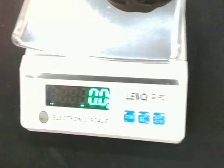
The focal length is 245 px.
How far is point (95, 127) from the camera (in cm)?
28.2
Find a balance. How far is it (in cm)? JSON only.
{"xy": [102, 73], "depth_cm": 27.5}
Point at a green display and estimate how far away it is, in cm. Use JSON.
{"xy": [97, 98], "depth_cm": 27.8}
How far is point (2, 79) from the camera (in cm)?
34.4
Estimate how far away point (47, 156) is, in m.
0.297
